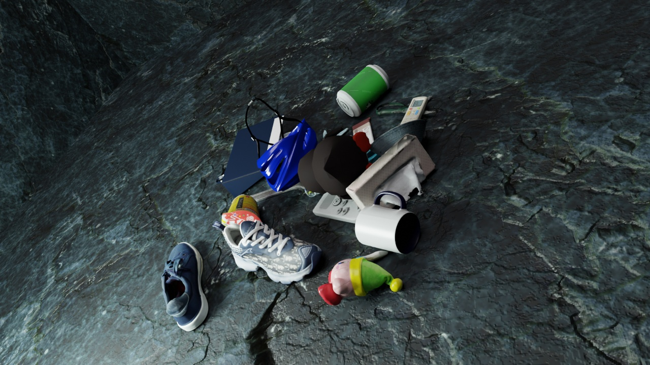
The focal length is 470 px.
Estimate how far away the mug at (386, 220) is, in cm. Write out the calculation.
Opposite edges: (354, 223), (419, 223)
True span ≈ 12.4 cm
Apparent span = 419 - 354 = 65 px
Distance = focal length · true span / apparent span = 470 · 12.4 / 65 = 89.7 cm
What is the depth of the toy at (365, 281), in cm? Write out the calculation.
Opposite edges: (320, 297), (401, 280)
True span ≈ 15.1 cm
Apparent span = √((401 - 320)² + (297 - 280)²) = 83 px
Distance = focal length · true span / apparent span = 470 · 15.1 / 83 = 85.5 cm
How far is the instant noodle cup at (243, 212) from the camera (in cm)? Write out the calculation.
Opposite edges: (221, 220), (260, 220)
True span ≈ 10.1 cm
Apparent span = 260 - 221 = 39 px
Distance = focal length · true span / apparent span = 470 · 10.1 / 39 = 121.7 cm
